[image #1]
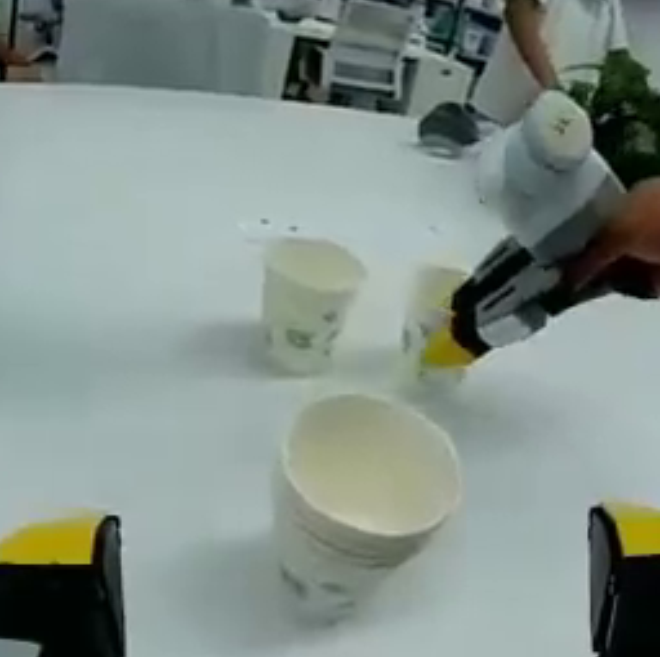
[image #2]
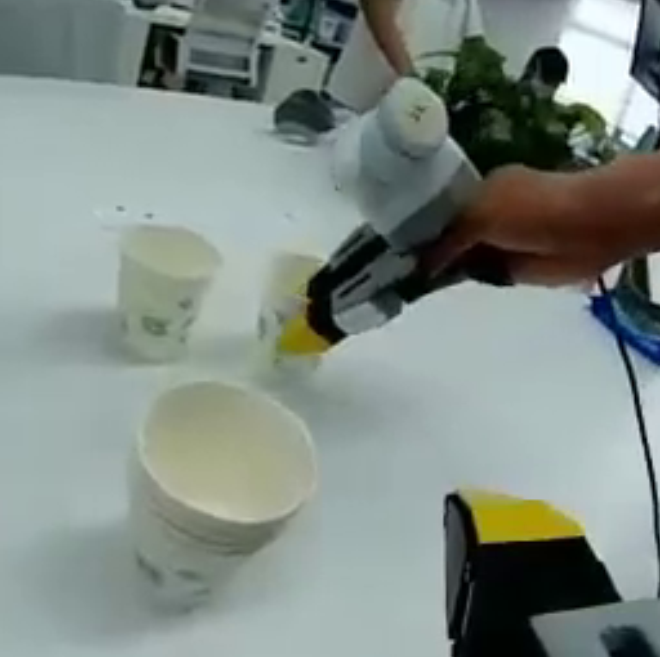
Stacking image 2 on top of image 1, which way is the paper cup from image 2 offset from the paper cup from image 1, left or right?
Left
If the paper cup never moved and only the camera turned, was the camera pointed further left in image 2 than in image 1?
No
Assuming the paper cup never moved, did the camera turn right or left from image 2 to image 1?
Left
